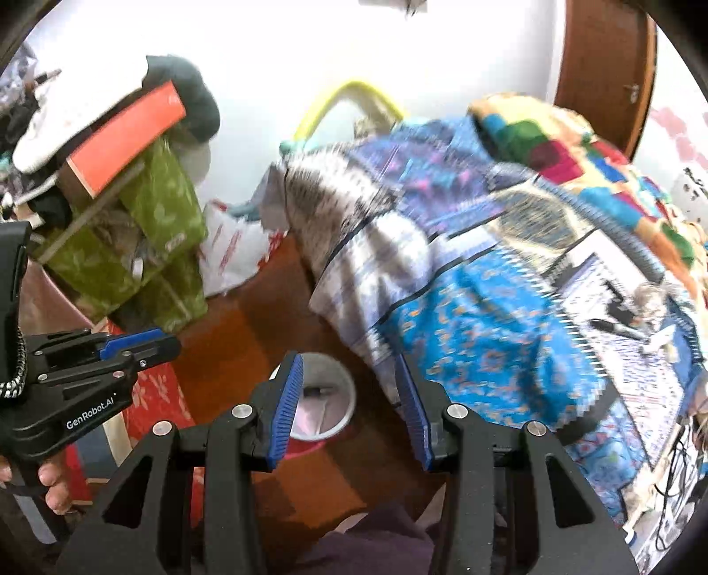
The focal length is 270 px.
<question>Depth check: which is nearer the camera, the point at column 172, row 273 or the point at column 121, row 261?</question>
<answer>The point at column 121, row 261.</answer>
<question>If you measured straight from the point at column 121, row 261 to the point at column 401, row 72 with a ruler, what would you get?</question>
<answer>Approximately 51.4 inches.</answer>
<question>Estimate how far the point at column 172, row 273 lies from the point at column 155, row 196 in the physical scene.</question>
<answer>Approximately 12.1 inches.</answer>
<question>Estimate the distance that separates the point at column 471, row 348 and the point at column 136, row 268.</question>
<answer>Approximately 27.5 inches.</answer>
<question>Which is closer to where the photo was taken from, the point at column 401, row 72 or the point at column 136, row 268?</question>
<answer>The point at column 136, row 268.</answer>
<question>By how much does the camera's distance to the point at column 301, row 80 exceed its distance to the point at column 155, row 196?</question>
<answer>Approximately 13.7 inches.</answer>
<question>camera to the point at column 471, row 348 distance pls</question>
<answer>Approximately 10.8 inches.</answer>
